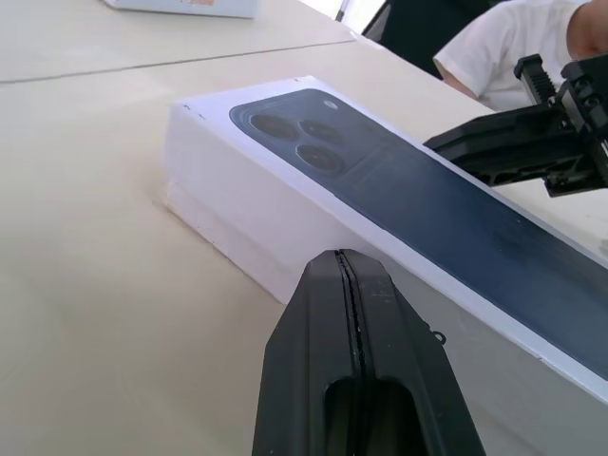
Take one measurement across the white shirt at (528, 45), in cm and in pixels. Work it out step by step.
Actual span ≈ 27.9 cm
Edges: (466, 87), (571, 17)
Apparent span = sqrt((571 - 466)^2 + (87 - 17)^2) = 126 px
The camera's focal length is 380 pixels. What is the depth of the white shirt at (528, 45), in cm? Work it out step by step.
Depth = focal length * actual span / apparent span = 380 * 27.9 / 126 = 84.1 cm
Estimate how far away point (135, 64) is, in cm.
23.9
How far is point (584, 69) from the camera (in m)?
0.154
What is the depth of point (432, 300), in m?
0.097
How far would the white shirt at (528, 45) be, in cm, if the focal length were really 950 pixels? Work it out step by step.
Depth = focal length * actual span / apparent span = 950 * 27.9 / 126 = 210.4 cm
